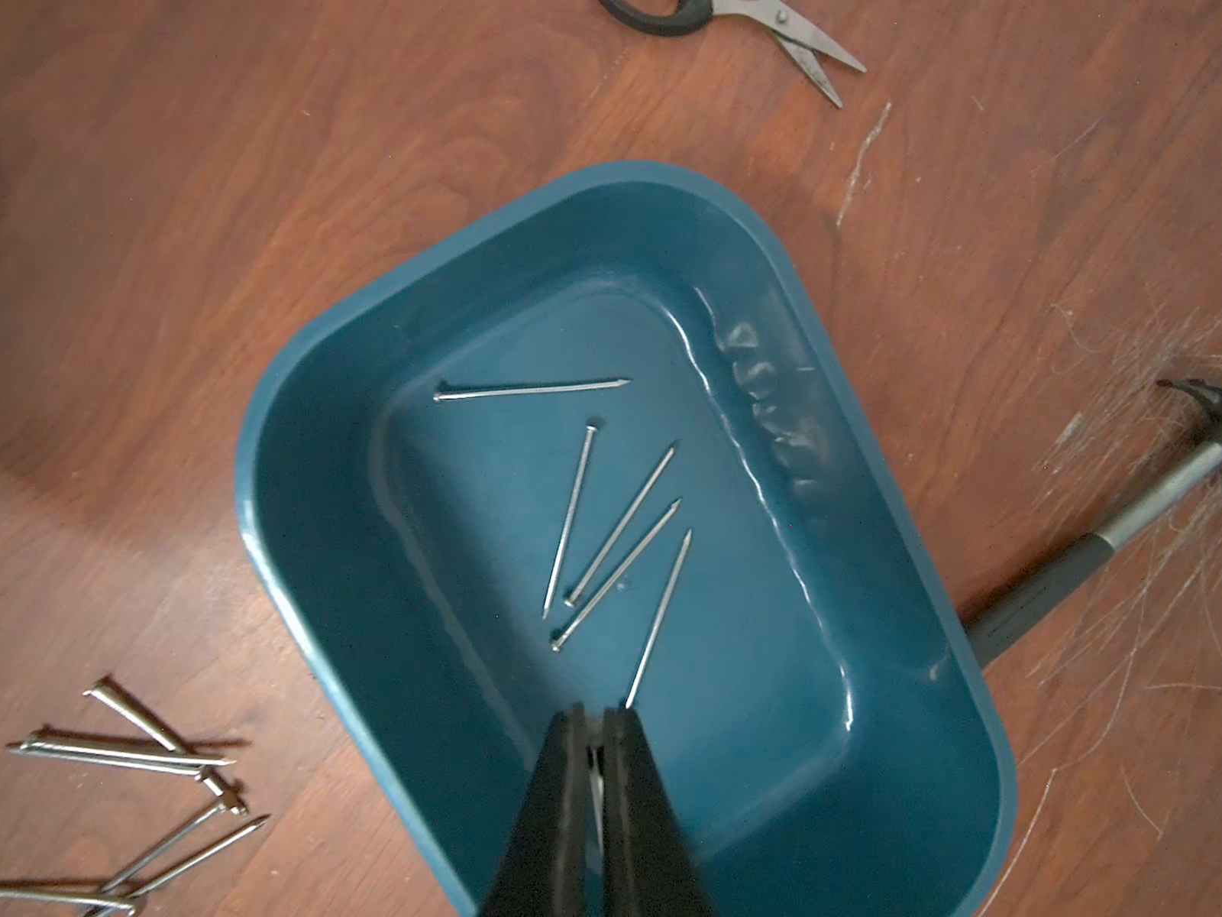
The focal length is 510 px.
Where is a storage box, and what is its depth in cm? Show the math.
Position in the image: (269, 491)
Endpoints: (356, 741), (896, 486)
Span in the image = √((896 − 356)² + (741 − 486)²) = 597 px
Physical span ≈ 16.4 cm
Depth = focal length × physical span ÷ span in the image = 510 × 16.4 ÷ 597 = 14.0 cm
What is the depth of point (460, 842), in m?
0.148
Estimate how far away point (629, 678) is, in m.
0.206
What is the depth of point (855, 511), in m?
0.169
